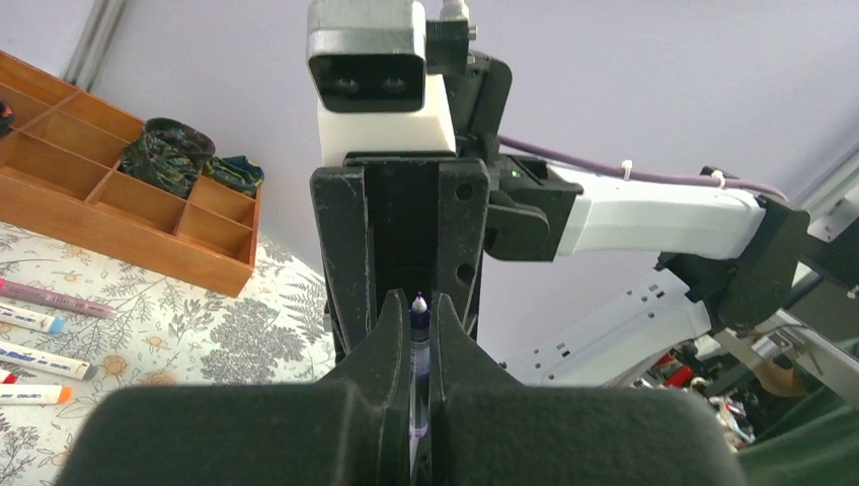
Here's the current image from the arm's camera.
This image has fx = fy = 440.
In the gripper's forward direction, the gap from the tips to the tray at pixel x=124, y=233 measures 21 centimeters.
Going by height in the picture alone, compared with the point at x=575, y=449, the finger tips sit higher.
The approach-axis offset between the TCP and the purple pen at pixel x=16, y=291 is 12 centimeters.
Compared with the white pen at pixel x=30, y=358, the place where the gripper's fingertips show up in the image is higher.
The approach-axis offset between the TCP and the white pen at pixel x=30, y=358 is 6 centimeters.
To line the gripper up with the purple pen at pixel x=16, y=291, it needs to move 34 centimeters left.
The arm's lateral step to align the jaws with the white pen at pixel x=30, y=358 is 30 centimeters left.
